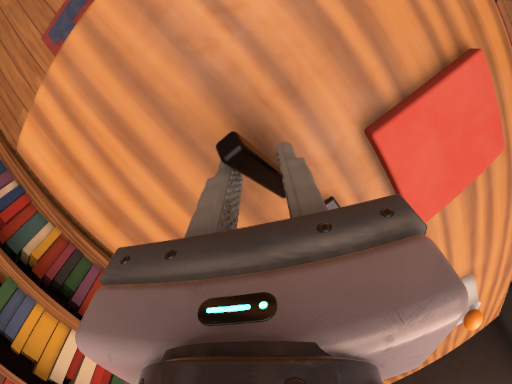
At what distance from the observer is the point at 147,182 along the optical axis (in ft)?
0.739

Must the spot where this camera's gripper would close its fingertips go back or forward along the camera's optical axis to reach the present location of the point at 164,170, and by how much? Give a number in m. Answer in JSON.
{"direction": "forward", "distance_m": 0.035}

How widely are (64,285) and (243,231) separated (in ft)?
4.824

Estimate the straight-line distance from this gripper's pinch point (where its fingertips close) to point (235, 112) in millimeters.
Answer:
51

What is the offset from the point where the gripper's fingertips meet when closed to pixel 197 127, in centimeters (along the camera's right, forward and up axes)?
(-5.4, 1.7, 3.4)

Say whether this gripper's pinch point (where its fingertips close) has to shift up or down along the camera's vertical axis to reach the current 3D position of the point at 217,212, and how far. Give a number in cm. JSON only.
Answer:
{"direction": "down", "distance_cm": 3.3}

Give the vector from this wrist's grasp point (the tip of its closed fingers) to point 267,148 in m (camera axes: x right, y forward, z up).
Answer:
(0.008, 0.027, 0.016)

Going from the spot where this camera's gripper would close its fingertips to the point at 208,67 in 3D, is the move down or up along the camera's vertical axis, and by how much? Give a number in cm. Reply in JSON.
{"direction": "up", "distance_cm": 8.1}

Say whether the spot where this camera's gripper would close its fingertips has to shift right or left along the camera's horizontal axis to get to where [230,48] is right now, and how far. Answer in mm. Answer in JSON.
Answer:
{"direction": "left", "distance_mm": 23}

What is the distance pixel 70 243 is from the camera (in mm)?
1093

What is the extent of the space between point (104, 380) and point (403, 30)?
157.9 cm

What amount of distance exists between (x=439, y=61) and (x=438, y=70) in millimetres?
10

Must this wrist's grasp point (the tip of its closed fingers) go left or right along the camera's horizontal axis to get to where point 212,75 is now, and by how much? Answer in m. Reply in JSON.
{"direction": "left", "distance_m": 0.039}

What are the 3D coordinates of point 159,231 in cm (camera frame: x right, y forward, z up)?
(-11.0, 25.3, -4.5)

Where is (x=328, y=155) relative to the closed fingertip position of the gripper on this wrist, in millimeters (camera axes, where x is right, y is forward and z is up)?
(66, 30, 11)

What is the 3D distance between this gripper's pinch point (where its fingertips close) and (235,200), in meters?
0.048

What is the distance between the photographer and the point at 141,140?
205mm

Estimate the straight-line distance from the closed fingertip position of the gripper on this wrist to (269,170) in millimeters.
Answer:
19

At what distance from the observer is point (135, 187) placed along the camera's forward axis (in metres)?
0.227

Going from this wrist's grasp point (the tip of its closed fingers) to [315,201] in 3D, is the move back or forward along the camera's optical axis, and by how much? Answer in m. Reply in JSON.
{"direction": "back", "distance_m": 0.085}
